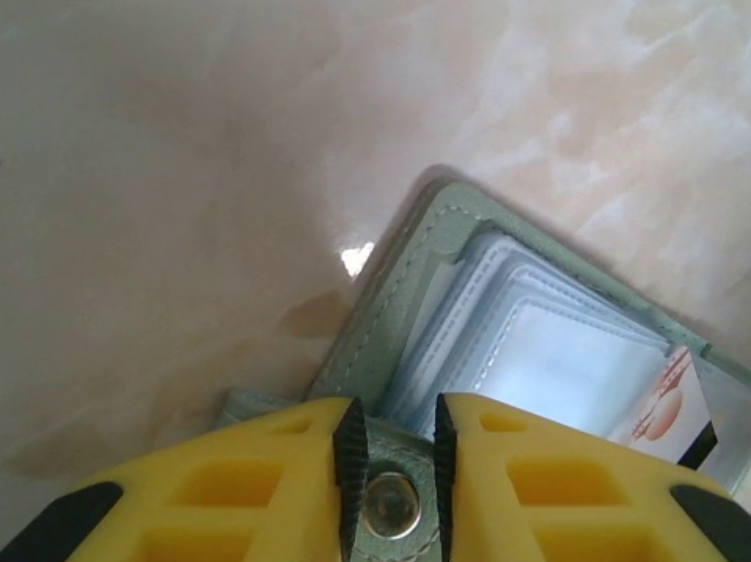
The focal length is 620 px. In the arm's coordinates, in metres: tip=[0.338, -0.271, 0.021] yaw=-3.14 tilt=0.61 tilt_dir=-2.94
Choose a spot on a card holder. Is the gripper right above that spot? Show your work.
Card holder: at (527, 357)
Spot straight below the gripper: (391, 417)
Error right in the image ≈ 0.026 m
Error up in the image ≈ 0.003 m
Image right, in the arm's axes = (cos(yaw), sin(yaw)) = (cos(-3.14), sin(-3.14)) = (-1.000, -0.002)
Image up, in the arm's axes = (-sin(yaw), cos(yaw)) = (0.002, -1.000)
Move = error right · image right + error up · image up = 0.026 · (-1.000, -0.002) + 0.003 · (0.002, -1.000) = (-0.026, -0.003) m
Target = tip + move = (0.338, -0.271) + (-0.026, -0.003) = (0.312, -0.274) m
Distance to move = √((-0.026)² + (-0.003)²) = 0.026 m
Lined up (within 0.02 m)? 0.026 ≥ 0.02, so no
